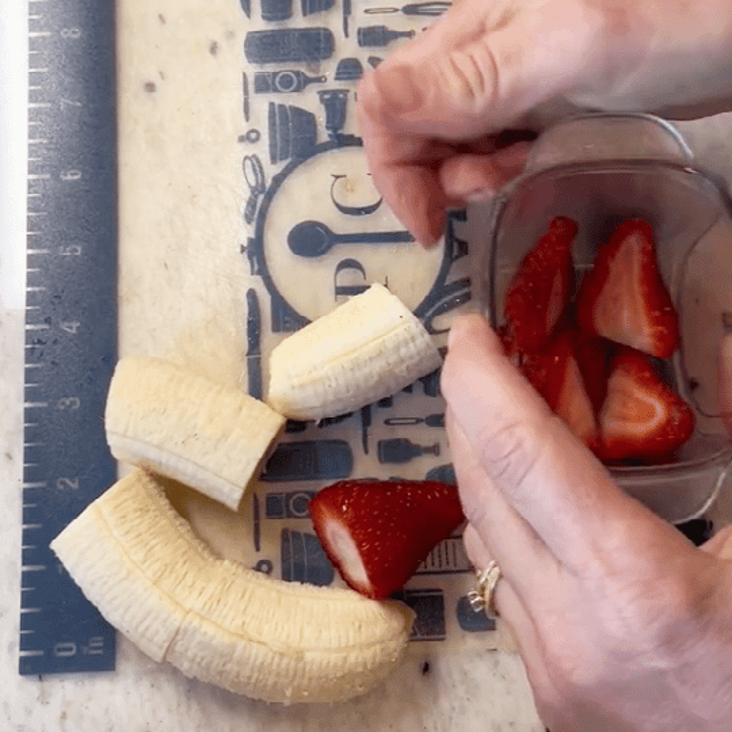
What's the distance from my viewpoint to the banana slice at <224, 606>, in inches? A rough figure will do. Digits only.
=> 18
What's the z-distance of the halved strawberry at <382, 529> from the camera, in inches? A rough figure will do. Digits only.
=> 18
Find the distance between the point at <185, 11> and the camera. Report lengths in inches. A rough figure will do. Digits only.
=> 19
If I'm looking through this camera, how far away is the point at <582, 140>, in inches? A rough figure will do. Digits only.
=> 18
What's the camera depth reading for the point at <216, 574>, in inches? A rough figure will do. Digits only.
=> 18
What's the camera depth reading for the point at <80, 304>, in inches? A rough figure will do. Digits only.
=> 19
